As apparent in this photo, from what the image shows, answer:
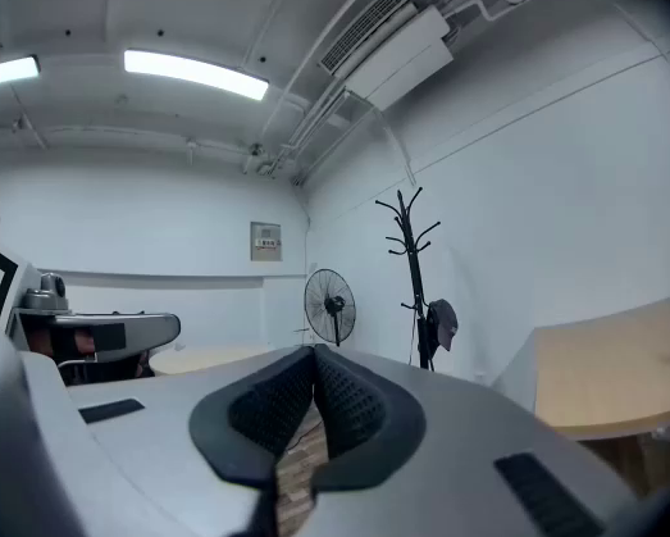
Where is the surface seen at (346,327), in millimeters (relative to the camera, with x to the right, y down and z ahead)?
(132, 648, 2125)

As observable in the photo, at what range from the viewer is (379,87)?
1.378m

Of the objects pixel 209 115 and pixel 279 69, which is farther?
pixel 209 115

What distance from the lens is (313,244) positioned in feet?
9.992

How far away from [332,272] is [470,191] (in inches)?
60.08

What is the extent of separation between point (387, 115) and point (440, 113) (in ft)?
2.215

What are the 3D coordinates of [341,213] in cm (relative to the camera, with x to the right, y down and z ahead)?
(9.4, -73.6, 254.3)

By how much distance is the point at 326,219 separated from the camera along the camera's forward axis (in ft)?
9.175

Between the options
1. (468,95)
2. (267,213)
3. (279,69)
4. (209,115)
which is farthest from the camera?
(267,213)

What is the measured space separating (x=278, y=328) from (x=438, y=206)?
2.467 m

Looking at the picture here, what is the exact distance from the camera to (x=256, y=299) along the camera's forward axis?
2.607 meters

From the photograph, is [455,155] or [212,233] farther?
[212,233]

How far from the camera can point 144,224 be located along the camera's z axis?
167.4cm

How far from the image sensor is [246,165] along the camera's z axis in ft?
7.919

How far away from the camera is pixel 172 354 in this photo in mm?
1267

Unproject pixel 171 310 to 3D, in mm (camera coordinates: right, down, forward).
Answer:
(-1981, 571, 1895)

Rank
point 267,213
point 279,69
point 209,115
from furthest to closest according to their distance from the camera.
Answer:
1. point 267,213
2. point 209,115
3. point 279,69

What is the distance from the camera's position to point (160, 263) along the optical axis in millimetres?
1785

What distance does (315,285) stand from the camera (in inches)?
84.95

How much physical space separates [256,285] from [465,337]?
8.208ft

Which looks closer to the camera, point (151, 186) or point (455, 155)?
point (455, 155)

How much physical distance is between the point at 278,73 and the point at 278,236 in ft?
7.033

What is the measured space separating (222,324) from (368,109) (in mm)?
3325
